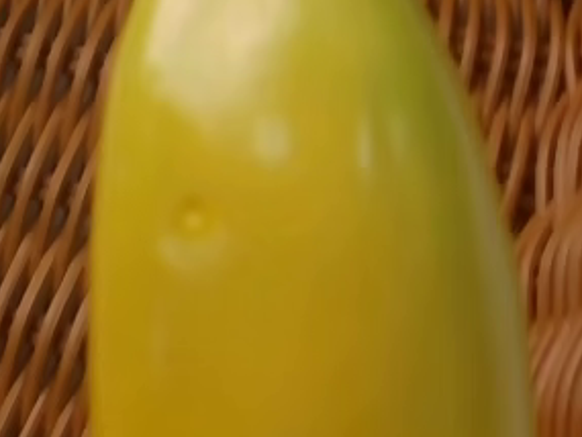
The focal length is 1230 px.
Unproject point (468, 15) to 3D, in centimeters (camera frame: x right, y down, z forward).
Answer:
(3.5, -4.0, 24.3)

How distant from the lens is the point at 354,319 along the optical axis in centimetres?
7.7

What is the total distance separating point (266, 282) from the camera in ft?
0.253

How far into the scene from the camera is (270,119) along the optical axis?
0.078 meters

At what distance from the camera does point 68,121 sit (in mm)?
238

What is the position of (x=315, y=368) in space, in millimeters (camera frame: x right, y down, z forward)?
(2, 9, 77)

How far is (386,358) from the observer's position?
77 mm

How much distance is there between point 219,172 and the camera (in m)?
0.078

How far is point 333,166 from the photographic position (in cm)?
7.8

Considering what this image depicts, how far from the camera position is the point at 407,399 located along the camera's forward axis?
77mm

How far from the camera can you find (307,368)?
0.077m

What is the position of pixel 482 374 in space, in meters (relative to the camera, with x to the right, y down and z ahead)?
(0.013, 0.010, 0.080)
